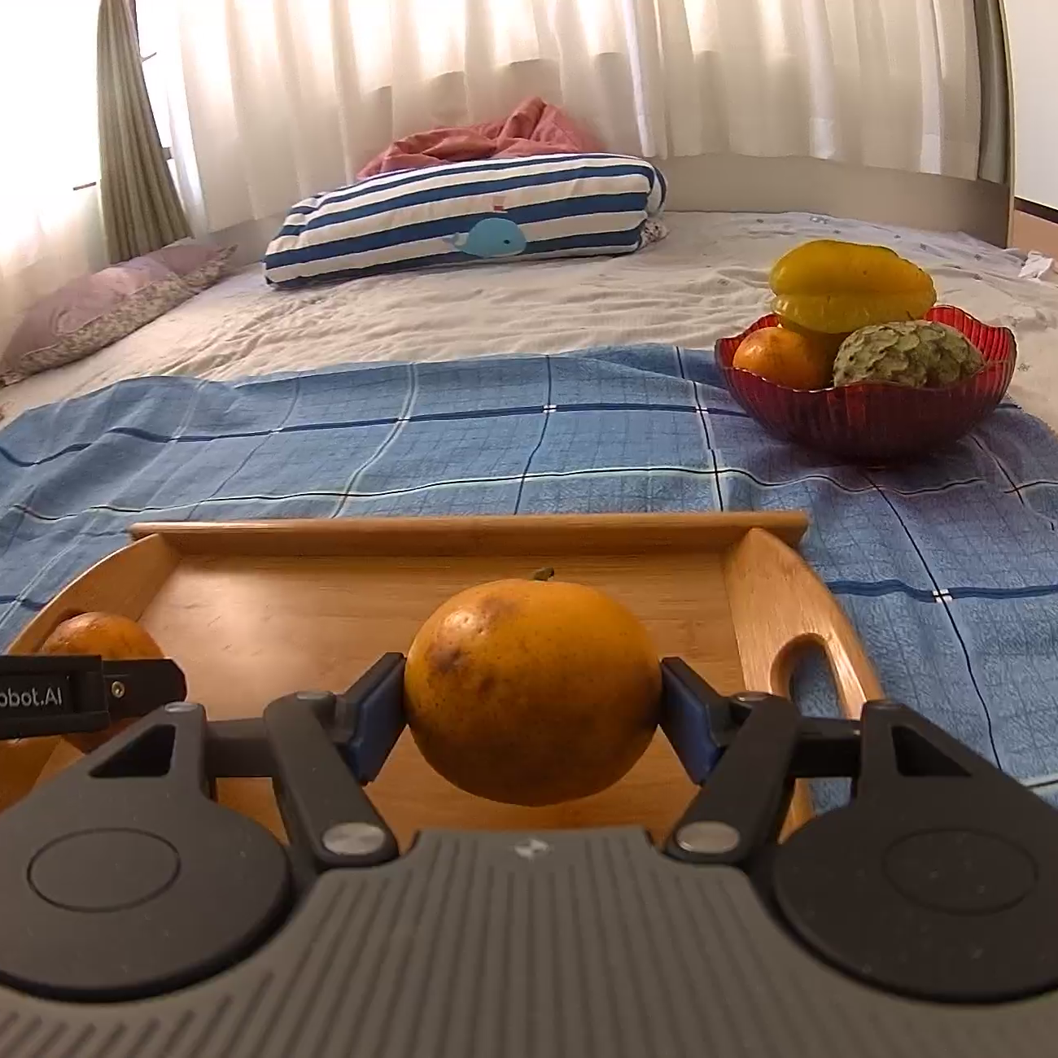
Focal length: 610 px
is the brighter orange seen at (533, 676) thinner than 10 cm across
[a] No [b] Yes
[b]
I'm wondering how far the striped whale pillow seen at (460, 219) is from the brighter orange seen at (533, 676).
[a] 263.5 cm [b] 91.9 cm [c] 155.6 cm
[b]
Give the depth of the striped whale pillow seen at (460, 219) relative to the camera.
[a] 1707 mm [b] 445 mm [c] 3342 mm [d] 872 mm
[d]
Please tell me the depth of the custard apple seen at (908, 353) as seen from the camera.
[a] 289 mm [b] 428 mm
[a]
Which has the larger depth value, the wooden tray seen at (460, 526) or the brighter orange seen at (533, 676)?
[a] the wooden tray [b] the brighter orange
[a]
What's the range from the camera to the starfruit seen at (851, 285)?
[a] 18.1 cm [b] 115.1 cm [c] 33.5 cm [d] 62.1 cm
[c]
